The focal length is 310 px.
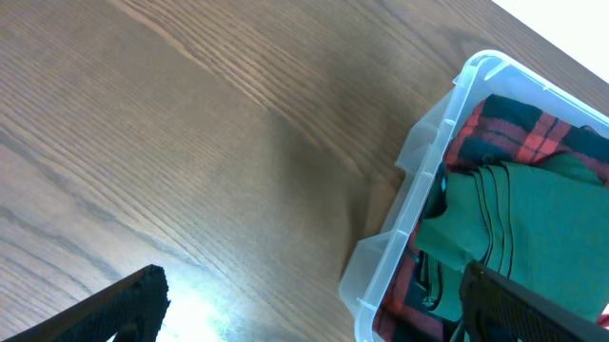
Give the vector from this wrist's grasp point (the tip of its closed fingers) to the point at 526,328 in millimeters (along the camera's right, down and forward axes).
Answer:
(49, 1, -28)

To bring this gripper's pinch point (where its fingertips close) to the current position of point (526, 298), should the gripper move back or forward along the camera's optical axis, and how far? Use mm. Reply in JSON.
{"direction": "back", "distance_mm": 26}

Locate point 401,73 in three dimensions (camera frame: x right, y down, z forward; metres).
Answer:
(0.125, -0.130, 0.407)

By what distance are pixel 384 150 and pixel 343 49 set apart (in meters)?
0.142

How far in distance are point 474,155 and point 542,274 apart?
0.119 metres

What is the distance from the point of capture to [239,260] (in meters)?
0.328

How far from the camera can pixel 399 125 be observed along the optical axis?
391 millimetres

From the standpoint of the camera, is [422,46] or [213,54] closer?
[213,54]

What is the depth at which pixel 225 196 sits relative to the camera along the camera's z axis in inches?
13.34

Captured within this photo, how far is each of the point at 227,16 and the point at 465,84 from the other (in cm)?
28.8

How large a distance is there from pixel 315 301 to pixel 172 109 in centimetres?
26.6

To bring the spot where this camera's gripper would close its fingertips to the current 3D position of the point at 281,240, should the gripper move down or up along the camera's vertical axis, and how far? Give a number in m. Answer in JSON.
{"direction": "down", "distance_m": 0.042}

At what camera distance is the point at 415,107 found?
1.312 ft

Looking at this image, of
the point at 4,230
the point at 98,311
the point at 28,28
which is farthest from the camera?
the point at 28,28

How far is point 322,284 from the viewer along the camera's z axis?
0.337 m

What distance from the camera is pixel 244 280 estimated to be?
0.325 metres

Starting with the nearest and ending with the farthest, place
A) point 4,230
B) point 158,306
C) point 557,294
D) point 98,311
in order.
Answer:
point 98,311, point 158,306, point 557,294, point 4,230

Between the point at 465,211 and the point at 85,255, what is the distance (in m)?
0.354

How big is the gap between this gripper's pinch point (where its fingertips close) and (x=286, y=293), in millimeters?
254

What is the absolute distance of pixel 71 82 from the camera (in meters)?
0.336

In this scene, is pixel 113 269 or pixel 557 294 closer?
pixel 557 294

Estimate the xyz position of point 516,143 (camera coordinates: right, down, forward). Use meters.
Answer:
(0.203, -0.027, 0.296)

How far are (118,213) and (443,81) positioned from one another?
426mm

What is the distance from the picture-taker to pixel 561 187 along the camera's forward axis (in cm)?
24.8

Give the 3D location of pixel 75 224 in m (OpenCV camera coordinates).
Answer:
(-0.233, 0.054, 0.309)

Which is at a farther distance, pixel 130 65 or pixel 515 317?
pixel 130 65

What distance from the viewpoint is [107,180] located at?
12.68 inches
